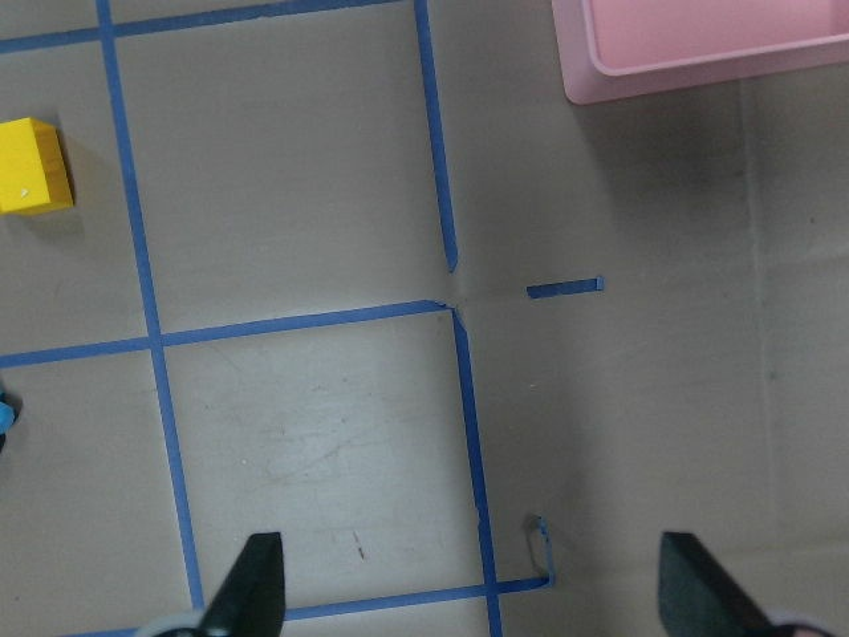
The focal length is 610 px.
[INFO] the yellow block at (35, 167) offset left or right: Left by 29.9 cm.
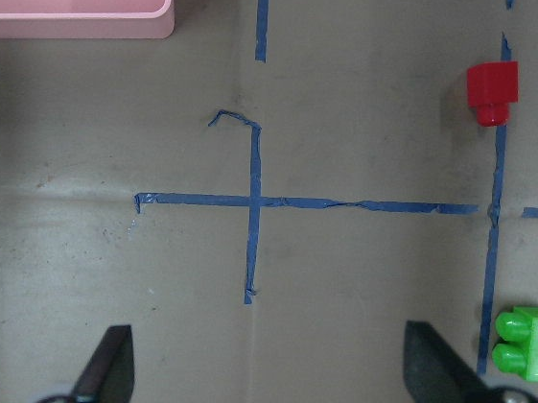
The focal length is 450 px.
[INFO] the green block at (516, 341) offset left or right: Right by 26.1 cm.
